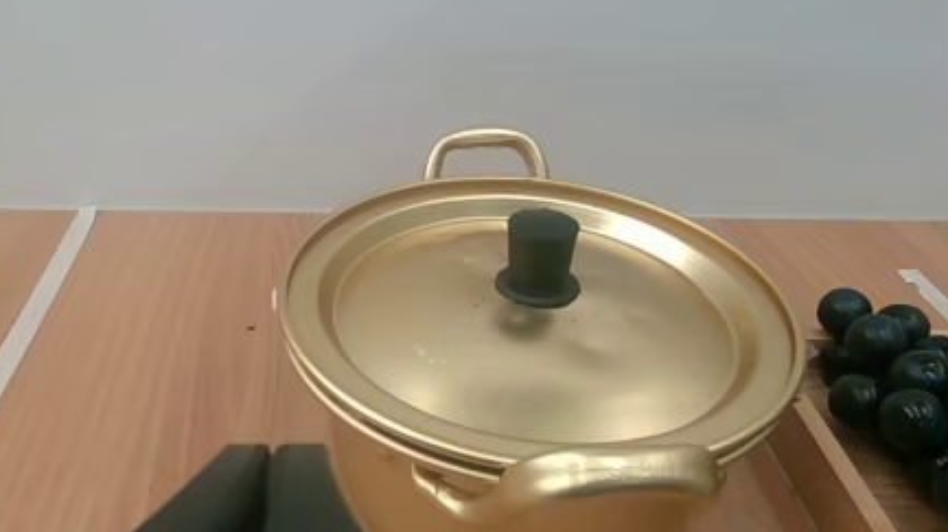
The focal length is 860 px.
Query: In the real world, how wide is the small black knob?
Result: about 2.1 cm
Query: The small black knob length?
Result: about 3.3 cm
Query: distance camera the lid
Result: about 27.5 cm
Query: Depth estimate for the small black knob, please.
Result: about 27.3 cm
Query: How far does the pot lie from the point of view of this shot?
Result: about 20.2 cm
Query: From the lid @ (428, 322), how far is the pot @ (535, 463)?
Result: about 8.1 cm
